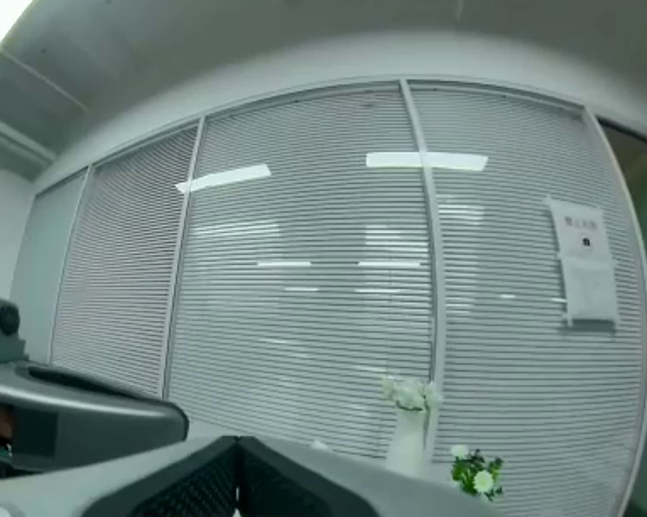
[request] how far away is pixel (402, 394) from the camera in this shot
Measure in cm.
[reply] 55 centimeters.
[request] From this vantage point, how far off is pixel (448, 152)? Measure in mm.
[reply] 1159 millimeters.
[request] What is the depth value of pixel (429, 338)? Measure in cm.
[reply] 91 centimeters.
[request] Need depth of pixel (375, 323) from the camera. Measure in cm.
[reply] 94 centimeters.
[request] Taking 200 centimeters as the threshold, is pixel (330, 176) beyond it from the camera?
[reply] No.
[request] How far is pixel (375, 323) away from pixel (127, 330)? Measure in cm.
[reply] 119 centimeters.
